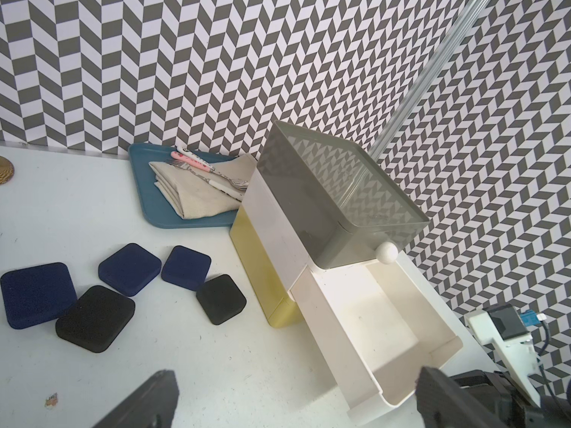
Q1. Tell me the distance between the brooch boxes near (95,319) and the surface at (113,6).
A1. About 39.1 centimeters

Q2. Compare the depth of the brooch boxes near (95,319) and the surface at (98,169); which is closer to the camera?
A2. The brooch boxes near (95,319)

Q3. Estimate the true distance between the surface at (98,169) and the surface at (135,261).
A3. About 21.8 centimeters

